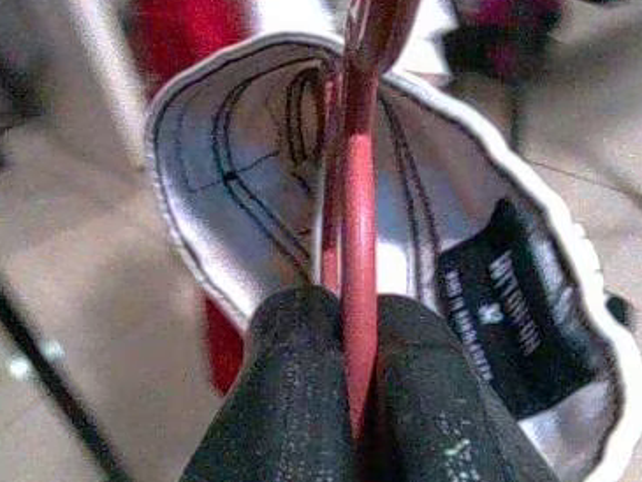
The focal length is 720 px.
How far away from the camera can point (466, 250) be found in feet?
0.388

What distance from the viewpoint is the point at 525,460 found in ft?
0.216

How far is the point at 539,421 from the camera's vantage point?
0.099 meters

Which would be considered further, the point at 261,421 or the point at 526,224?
the point at 526,224

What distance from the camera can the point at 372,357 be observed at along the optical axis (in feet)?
0.258

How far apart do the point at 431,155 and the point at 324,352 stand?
0.055 metres

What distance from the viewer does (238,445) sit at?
63 mm

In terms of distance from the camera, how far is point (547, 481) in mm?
65

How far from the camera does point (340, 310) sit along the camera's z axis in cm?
8.5

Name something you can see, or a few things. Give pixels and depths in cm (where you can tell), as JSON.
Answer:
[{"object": "red wire hanger", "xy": [379, 60]}, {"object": "white garment", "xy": [243, 148], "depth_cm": 15.4}]

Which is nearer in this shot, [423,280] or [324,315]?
[324,315]

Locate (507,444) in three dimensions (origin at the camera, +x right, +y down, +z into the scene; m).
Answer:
(0.017, 0.019, 0.066)

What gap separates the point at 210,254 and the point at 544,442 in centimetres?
8.2

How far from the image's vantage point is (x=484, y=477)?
6.1 cm

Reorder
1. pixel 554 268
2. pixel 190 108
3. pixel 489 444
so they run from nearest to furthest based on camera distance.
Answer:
pixel 489 444 < pixel 554 268 < pixel 190 108

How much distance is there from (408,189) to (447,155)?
0.036ft

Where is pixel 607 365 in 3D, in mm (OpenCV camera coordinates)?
(39, 17, 99)

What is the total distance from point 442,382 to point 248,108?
0.094m
